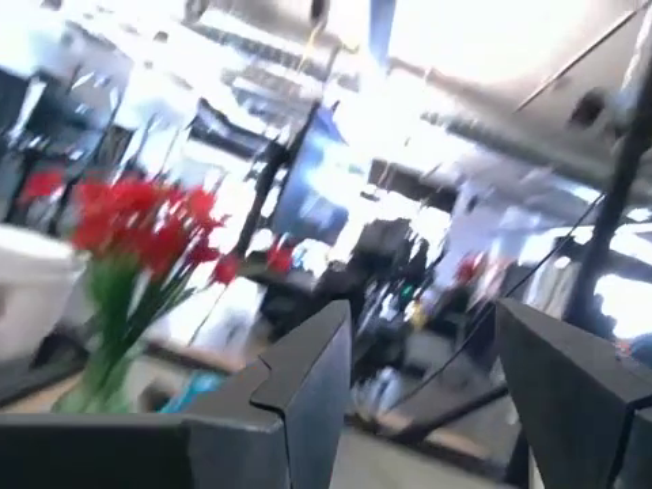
- Please say whether the green vase at (97, 395) lies to the right of the robot's hand.
- No.
- How far forward of the tool tip is the green vase at (97, 395), along the tool axis? Tell me briefly.
- The green vase at (97, 395) is 250 millimetres ahead.
- up/down in my cam frame to face the green vase at (97, 395)
Tell me briefly.
- It has to go down to point at the green vase at (97, 395).
